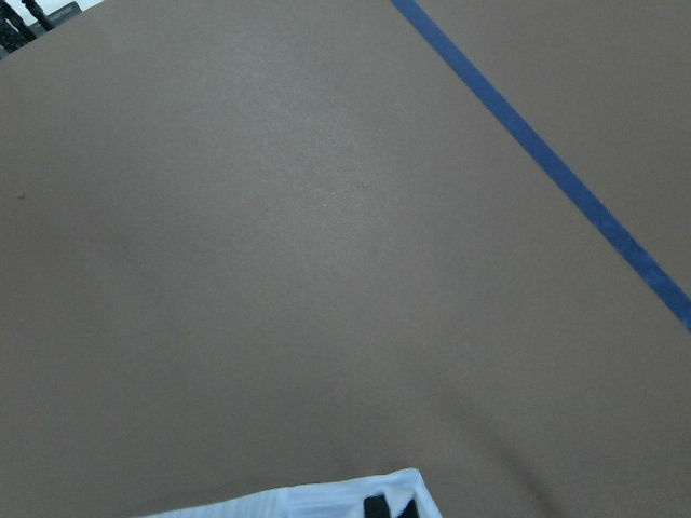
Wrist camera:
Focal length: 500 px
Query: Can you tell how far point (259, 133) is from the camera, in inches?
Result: 9.7 inches.
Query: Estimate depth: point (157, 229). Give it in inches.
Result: 9.3 inches.
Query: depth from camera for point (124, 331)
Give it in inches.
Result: 8.7 inches.
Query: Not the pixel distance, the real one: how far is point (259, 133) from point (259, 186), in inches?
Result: 1.1 inches.
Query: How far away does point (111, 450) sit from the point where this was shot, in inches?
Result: 8.2 inches.
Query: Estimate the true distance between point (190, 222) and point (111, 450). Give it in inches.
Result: 4.1 inches.
